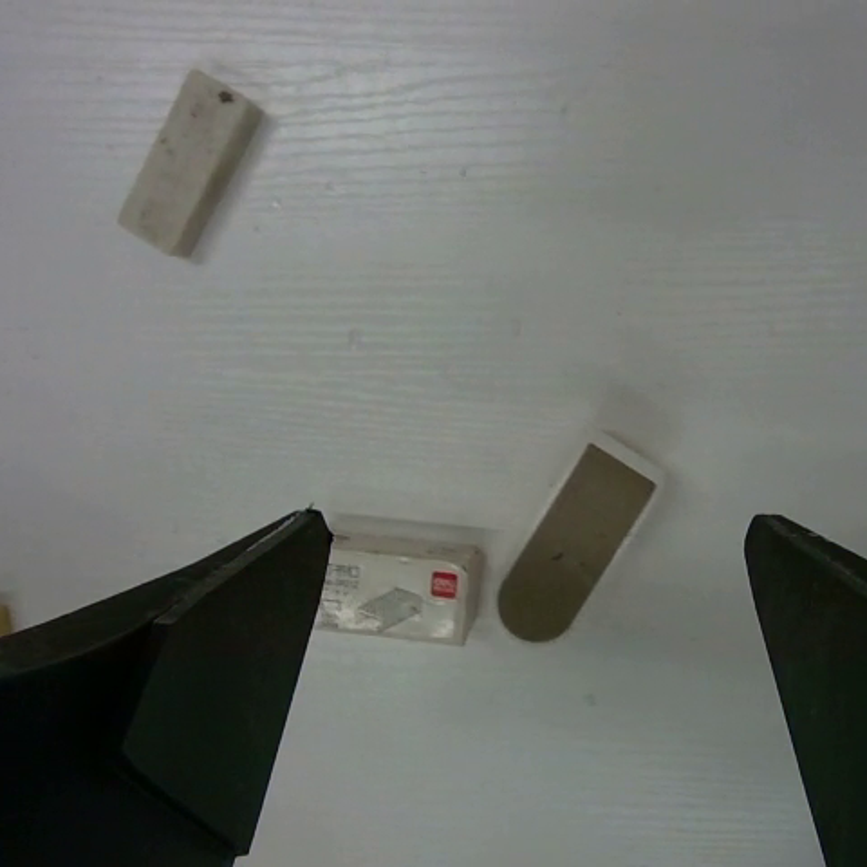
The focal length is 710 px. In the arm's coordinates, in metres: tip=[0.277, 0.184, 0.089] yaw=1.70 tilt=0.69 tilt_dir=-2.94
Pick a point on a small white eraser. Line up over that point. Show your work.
Small white eraser: at (400, 587)
Going straight down, the gripper lands at: (552, 451)
Gap right in the picture ≈ -0.049 m
Gap up in the picture ≈ -0.041 m
Picture right, in the arm's axes = (cos(yaw), sin(yaw)) = (cos(1.70), sin(1.70)) = (-0.129, 0.992)
Picture up, in the arm's axes = (-sin(yaw), cos(yaw)) = (-0.992, -0.129)
Move = gap right * picture right + gap up * picture up = -0.049 * (-0.129, 0.992) + (-0.041) * (-0.992, -0.129) = (0.047, -0.043) m
Target = tip + move = (0.277, 0.184) + (0.047, -0.043) = (0.324, 0.141) m
Length of the move = sqrt(0.047^2 + (-0.043)^2) = 0.064 m
Already lined up (within 0.02 m)? 0.064 >= 0.02, so no
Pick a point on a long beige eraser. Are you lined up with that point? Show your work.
Long beige eraser: at (210, 125)
Going straight down, the gripper lands at: (552, 451)
Gap right in the picture ≈ -0.102 m
Gap up in the picture ≈ 0.103 m
Picture right, in the arm's axes = (cos(yaw), sin(yaw)) = (cos(1.70), sin(1.70)) = (-0.129, 0.992)
Picture up, in the arm's axes = (-sin(yaw), cos(yaw)) = (-0.992, -0.129)
Move = gap right * picture right + gap up * picture up = -0.102 * (-0.129, 0.992) + 0.103 * (-0.992, -0.129) = (-0.089, -0.114) m
Target = tip + move = (0.277, 0.184) + (-0.089, -0.114) = (0.188, 0.070) m
Length of the move = sqrt((-0.089)^2 + (-0.114)^2) = 0.145 m
Lined up (within 0.02 m)? 0.145 >= 0.02, so no
